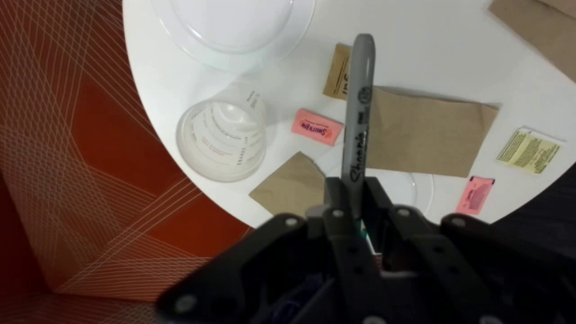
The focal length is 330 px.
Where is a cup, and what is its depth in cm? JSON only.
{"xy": [220, 139], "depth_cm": 41.3}
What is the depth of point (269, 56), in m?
0.40
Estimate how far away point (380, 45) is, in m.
0.39
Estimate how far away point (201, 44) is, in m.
0.40
